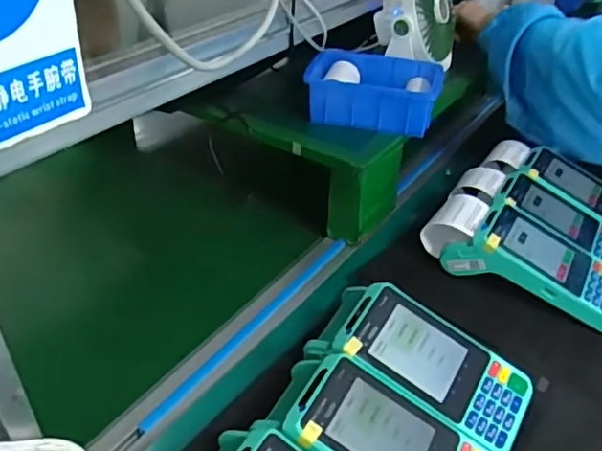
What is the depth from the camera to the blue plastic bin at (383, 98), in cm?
67.0
